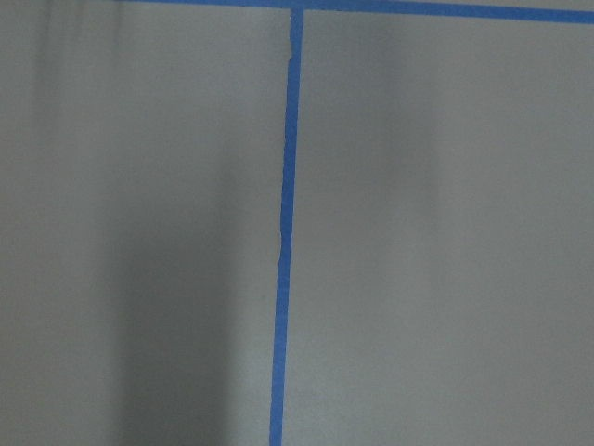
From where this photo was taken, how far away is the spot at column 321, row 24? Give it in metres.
0.338
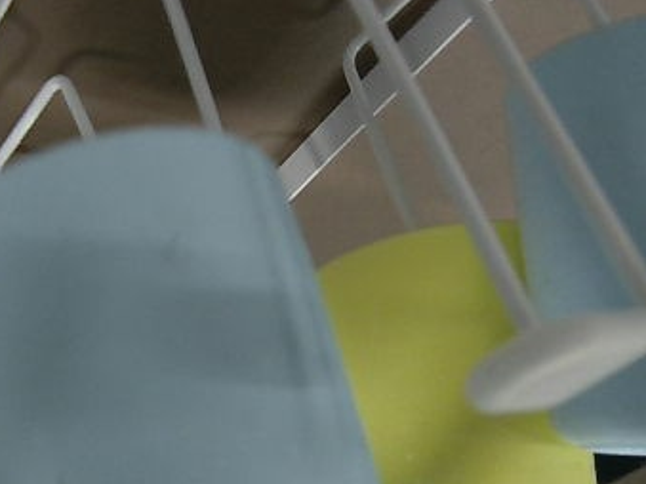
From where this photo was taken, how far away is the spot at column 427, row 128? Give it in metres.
0.148
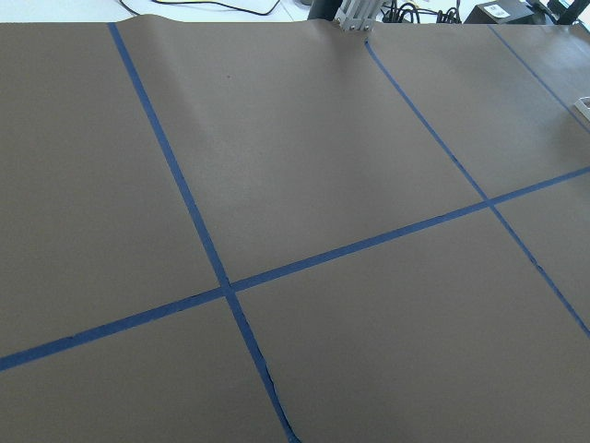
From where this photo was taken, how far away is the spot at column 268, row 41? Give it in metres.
0.644
